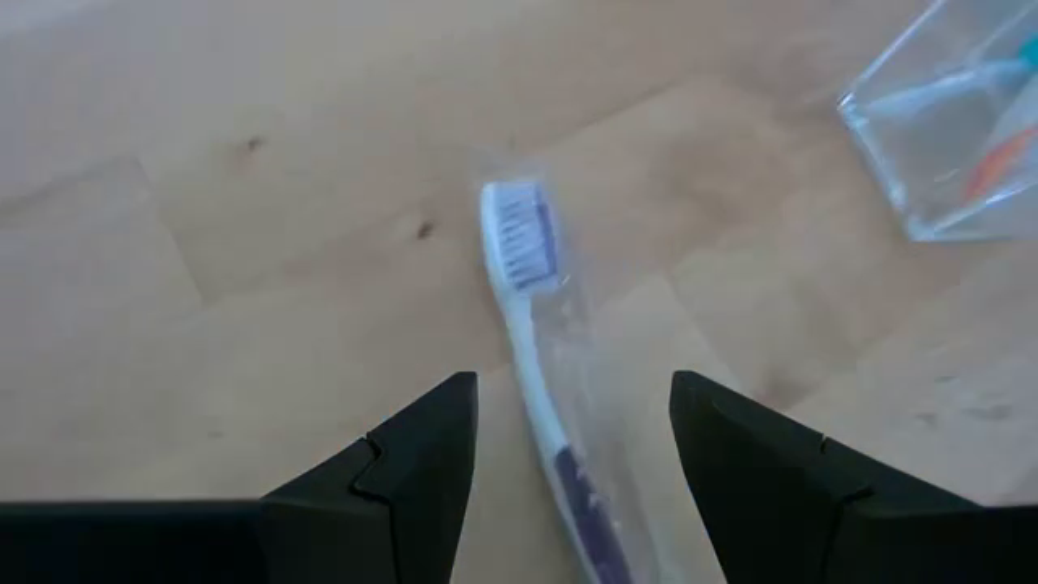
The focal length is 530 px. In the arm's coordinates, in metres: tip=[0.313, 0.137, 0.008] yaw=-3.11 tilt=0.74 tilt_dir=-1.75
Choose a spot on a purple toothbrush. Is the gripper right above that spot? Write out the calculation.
Purple toothbrush: at (527, 309)
Going straight down, the gripper lands at: (557, 399)
Gap right in the picture ~ -0.007 m
Gap up in the picture ~ 0.021 m
Picture right, in the arm's axes = (cos(yaw), sin(yaw)) = (cos(-3.11), sin(-3.11)) = (-1.000, -0.032)
Picture up, in the arm's axes = (-sin(yaw), cos(yaw)) = (0.032, -1.000)
Move = gap right * picture right + gap up * picture up = -0.007 * (-1.000, -0.032) + 0.021 * (0.032, -1.000) = (0.008, -0.021) m
Goal = tip + move = (0.313, 0.137) + (0.008, -0.021) = (0.321, 0.116) m
Length of the move = sqrt(0.008**2 + (-0.021)**2) = 0.022 m
Lined up (within 0.02 m)? 0.022 >= 0.02, so no
